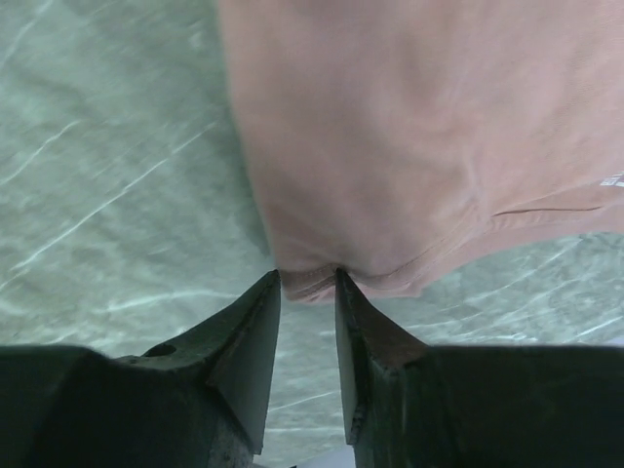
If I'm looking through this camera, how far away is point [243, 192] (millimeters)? 127 mm
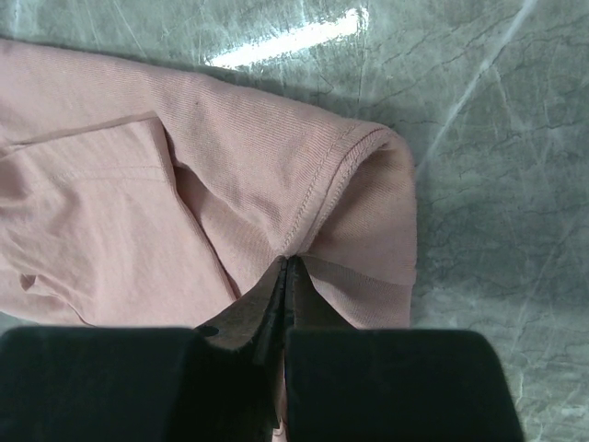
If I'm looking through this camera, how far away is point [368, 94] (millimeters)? 114 mm
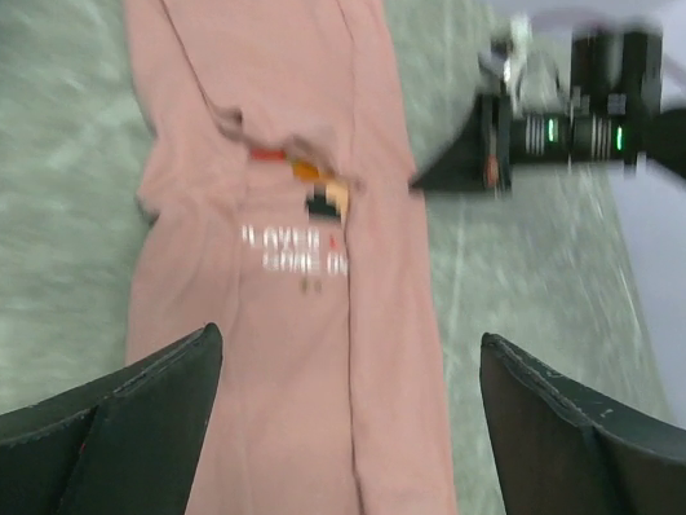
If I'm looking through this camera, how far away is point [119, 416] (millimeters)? 91 mm
